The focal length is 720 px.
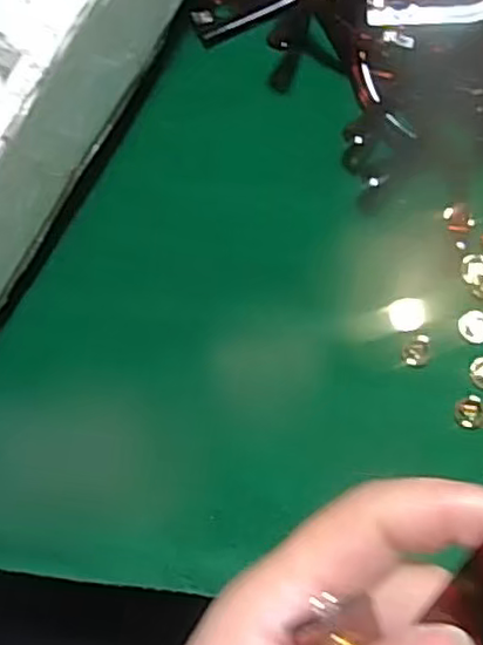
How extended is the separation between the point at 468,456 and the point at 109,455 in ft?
0.474

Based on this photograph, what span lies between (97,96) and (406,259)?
0.139 metres

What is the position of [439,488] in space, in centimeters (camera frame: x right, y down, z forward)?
(4.7, 4.0, 16.8)

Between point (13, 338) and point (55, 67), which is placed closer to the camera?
point (55, 67)

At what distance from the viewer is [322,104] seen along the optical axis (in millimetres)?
309

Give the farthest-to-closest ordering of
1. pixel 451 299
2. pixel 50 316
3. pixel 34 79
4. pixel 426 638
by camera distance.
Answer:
pixel 50 316 → pixel 451 299 → pixel 34 79 → pixel 426 638

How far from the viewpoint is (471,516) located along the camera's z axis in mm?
162

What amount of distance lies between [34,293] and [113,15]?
0.117 metres

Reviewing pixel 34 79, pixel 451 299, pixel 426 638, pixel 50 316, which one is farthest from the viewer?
pixel 50 316

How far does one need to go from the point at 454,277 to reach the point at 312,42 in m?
0.119

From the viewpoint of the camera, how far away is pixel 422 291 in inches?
11.27

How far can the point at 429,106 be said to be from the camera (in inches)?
11.59

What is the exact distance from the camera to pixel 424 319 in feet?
0.932

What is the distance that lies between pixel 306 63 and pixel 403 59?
0.042 meters

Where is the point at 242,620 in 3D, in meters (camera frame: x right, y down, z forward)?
(0.000, 0.069, 0.166)

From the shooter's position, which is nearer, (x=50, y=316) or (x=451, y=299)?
(x=451, y=299)

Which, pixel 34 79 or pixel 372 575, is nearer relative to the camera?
pixel 372 575

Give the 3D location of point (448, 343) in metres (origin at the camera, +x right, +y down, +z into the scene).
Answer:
(0.082, 0.008, 0.281)

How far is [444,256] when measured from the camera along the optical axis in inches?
11.24

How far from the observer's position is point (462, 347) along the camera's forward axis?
0.917ft

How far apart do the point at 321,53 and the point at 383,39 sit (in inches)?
1.09

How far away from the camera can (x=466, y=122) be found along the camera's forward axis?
29.2 cm

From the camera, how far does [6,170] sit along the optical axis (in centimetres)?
26.5
